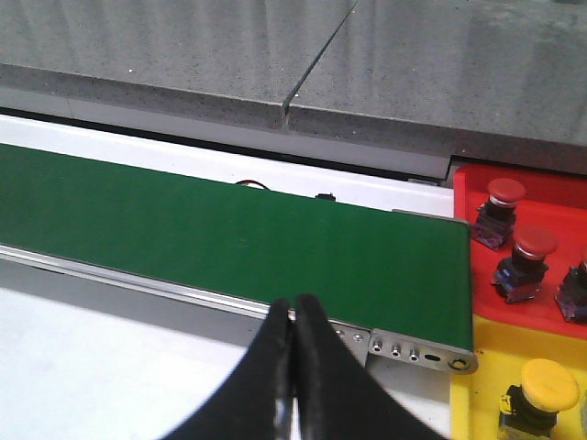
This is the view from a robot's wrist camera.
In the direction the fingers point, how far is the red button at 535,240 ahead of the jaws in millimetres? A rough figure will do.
I'd say 288 mm.
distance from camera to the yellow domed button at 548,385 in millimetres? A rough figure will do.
Its depth is about 314 mm.
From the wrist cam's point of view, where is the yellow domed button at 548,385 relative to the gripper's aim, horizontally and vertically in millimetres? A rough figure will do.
Adjust 174 mm right and 153 mm down.
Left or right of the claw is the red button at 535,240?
From what I can see, right.
